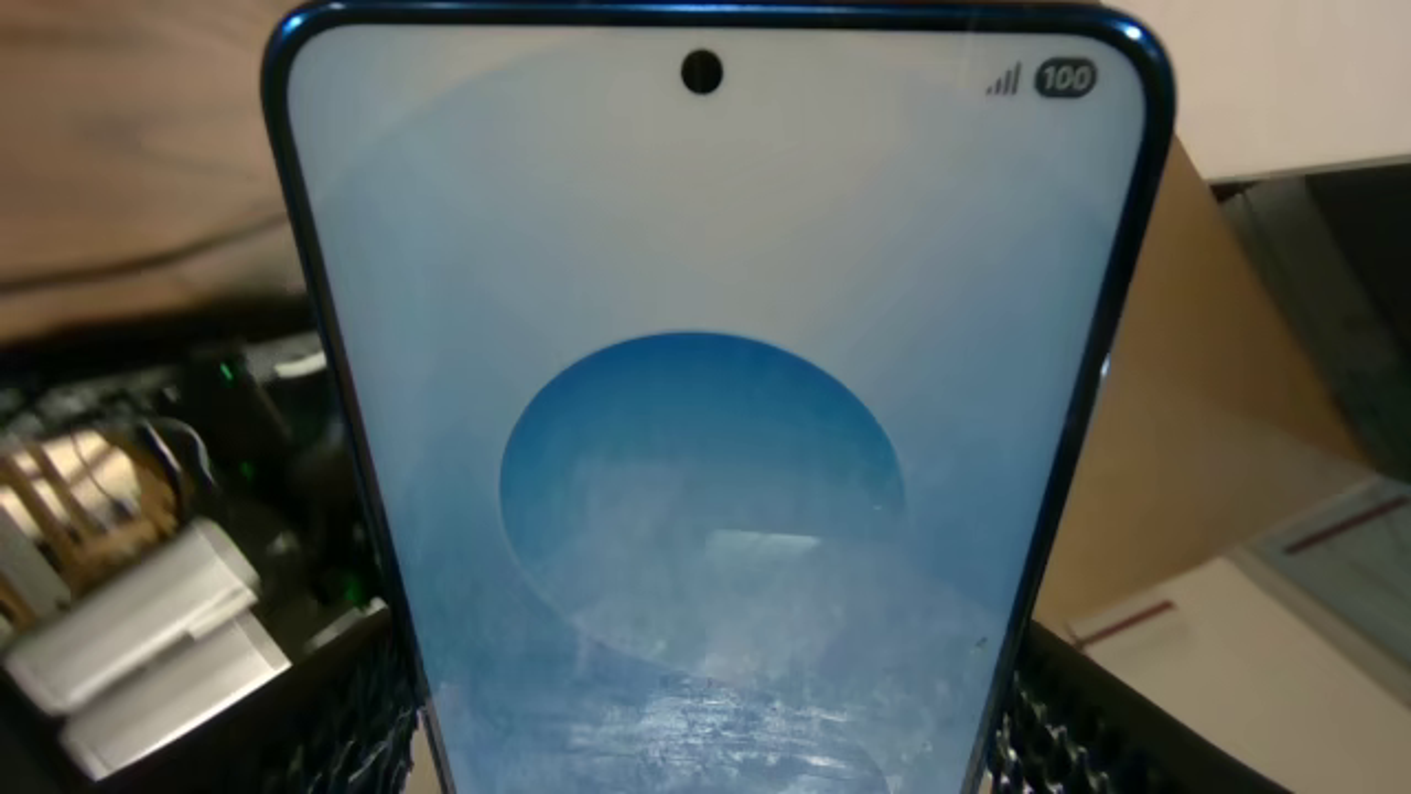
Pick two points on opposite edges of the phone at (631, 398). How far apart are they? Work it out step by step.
Physical size ≈ 7.8 cm
Opposite edges: (342, 396), (1092, 402)
Size in pixels = sqrt((1092 - 342)^2 + (402 - 396)^2) = 750 px
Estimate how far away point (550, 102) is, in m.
0.063
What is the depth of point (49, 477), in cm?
41.2
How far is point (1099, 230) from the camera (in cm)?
6.5
